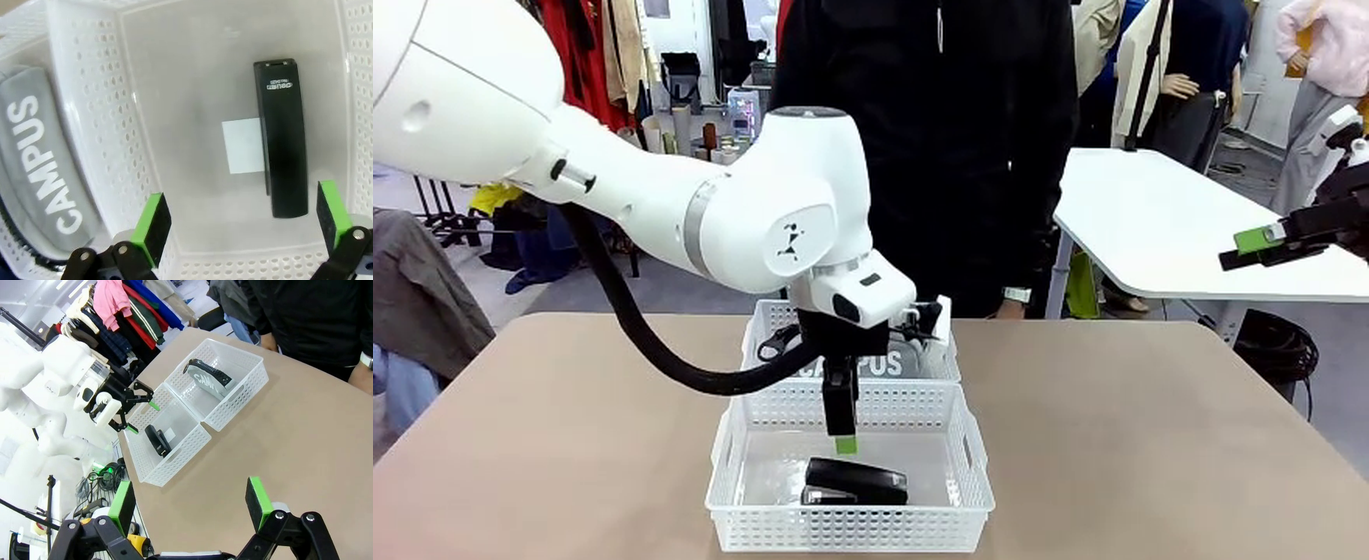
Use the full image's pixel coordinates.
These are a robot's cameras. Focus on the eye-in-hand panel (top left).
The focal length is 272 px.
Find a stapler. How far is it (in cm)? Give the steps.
Pixel: (280, 136)
Edges: (262, 141), (305, 136)
Size in the image = √((305 - 262)² + (141 - 136)²) = 43 px
Real size ≈ 3.0 cm
Distance from the camera = focal length × real size / size in the image = 272 × 3.0 / 43 = 19.0 cm
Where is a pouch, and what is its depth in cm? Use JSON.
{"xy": [38, 159], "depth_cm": 22.1}
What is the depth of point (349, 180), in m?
0.229
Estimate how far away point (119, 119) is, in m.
0.213
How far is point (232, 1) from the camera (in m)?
0.202
